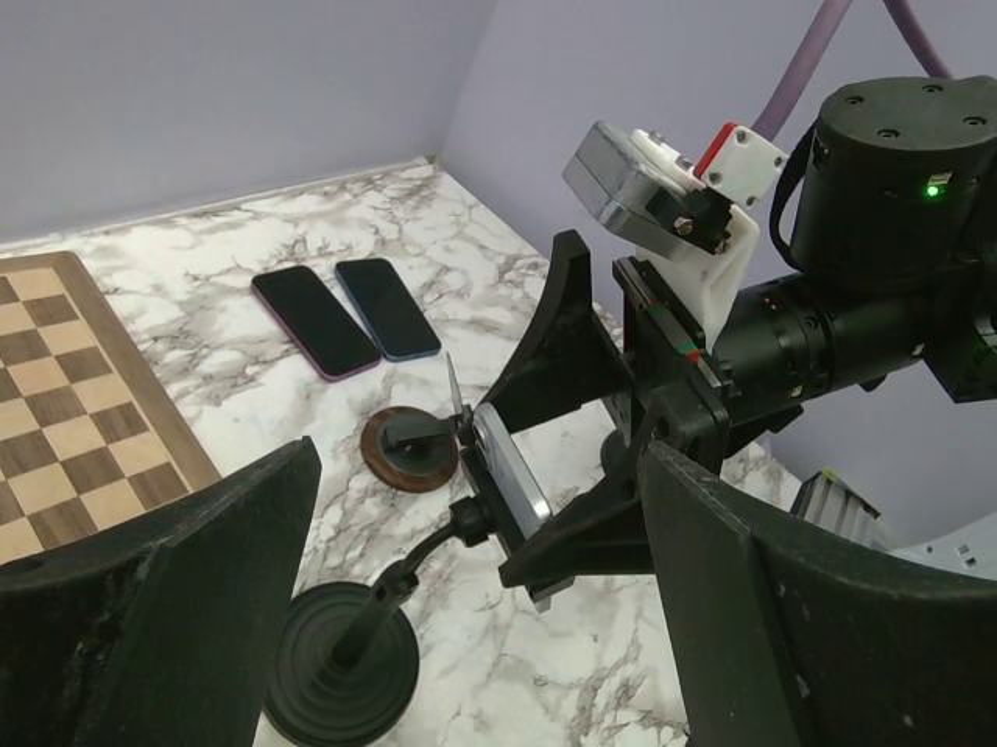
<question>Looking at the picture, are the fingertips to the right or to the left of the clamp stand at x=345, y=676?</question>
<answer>right</answer>
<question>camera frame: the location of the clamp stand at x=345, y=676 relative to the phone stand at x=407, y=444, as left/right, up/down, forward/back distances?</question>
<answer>left: 0.021 m; down: 0.144 m; back: 0.139 m</answer>
